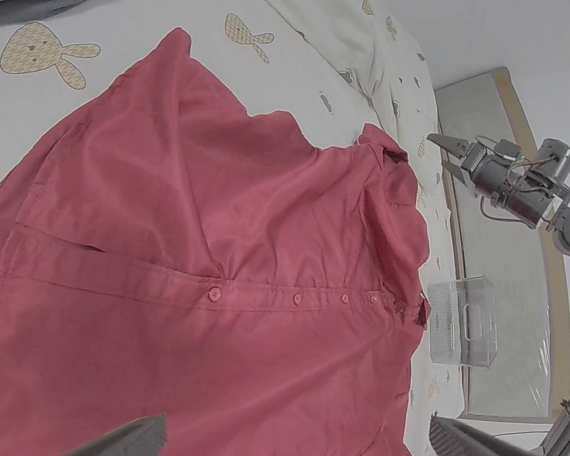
Distance from camera: which is greater, the point at (376, 219) or the point at (279, 192)?
point at (376, 219)
Distance from camera: which is greater, the point at (165, 65) or the point at (300, 293)?
point at (300, 293)
Distance from camera: which is greater, the point at (443, 73) or the point at (215, 397)?
point at (443, 73)
